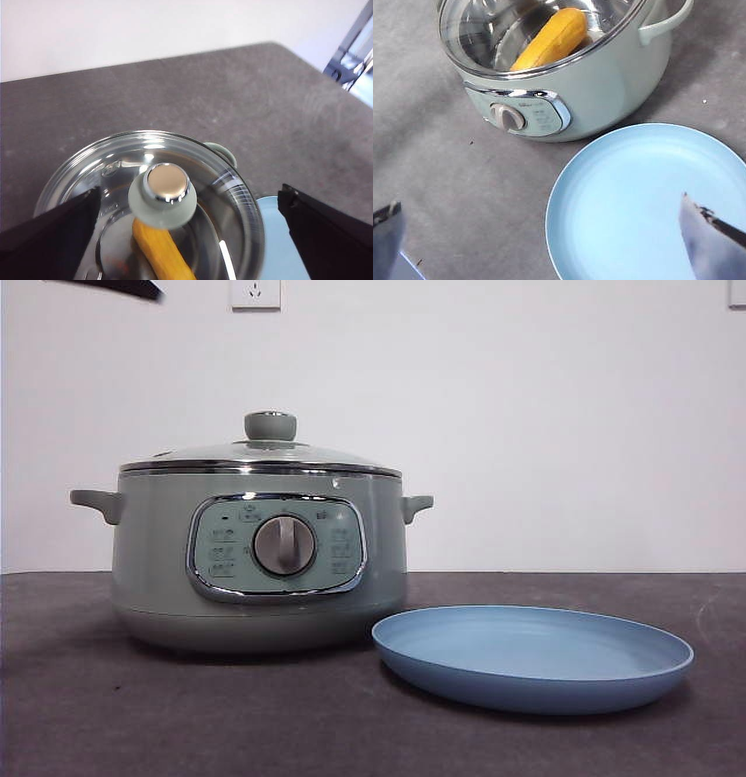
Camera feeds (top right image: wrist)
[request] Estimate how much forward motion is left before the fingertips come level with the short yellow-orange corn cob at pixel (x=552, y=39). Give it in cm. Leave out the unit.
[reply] 34.6
